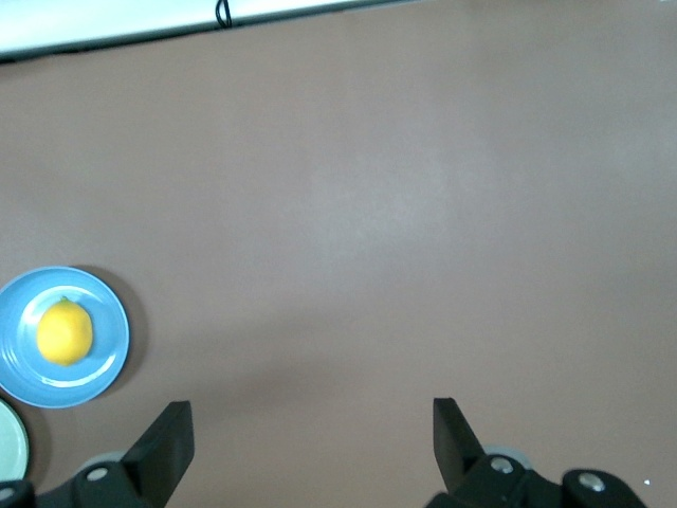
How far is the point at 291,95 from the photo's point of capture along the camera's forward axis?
60.8cm

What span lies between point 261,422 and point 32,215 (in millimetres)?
452

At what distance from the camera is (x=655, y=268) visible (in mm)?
630

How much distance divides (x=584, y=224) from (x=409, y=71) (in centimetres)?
35.6

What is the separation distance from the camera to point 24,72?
590 mm

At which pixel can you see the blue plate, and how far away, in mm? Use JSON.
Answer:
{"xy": [107, 365], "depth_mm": 585}

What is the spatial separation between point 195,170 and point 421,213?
13.44 inches

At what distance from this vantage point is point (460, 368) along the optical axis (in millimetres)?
615

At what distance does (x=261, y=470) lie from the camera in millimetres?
602

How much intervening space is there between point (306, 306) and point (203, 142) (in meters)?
0.285

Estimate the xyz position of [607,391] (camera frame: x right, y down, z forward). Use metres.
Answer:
(0.411, 0.209, 0.625)

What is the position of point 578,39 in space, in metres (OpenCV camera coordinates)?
(0.367, -0.334, 0.627)

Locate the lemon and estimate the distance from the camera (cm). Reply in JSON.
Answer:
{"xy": [63, 331], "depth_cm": 53.9}

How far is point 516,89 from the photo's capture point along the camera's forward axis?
623 mm

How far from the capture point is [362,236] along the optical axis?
0.611 m

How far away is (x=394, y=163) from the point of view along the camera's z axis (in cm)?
61.4
